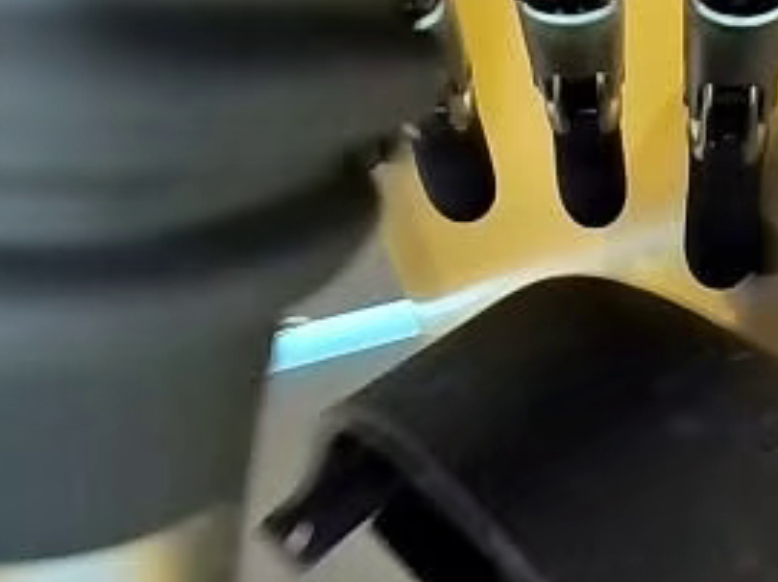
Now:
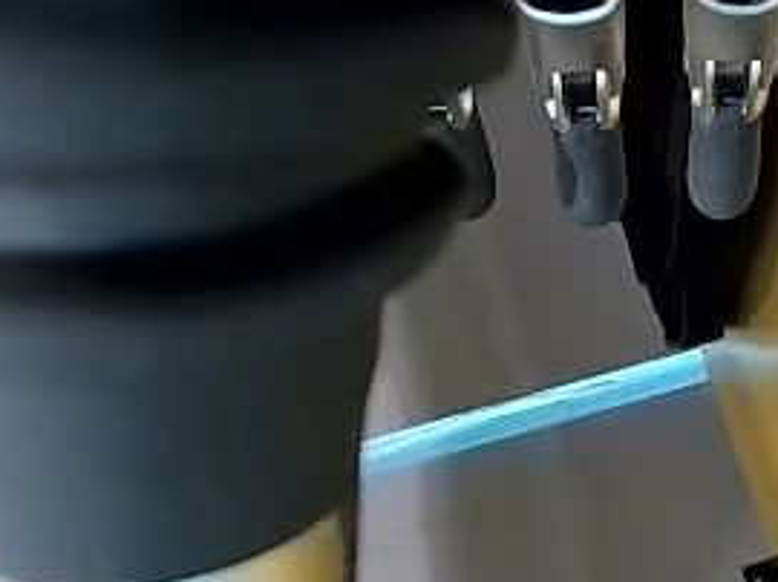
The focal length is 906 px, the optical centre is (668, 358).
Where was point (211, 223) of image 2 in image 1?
on the gripper
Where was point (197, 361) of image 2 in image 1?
on the gripper
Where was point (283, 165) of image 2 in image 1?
on the gripper
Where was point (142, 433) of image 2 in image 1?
on the gripper
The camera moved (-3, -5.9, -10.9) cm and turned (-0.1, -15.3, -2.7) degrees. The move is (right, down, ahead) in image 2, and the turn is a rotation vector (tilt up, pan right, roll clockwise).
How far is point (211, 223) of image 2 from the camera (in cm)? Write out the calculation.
Match in image 1: it moves with the camera, so can't triangulate
Depth: about 5.3 cm
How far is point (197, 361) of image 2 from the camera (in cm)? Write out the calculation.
Match in image 1: it moves with the camera, so can't triangulate
Depth: about 5.7 cm
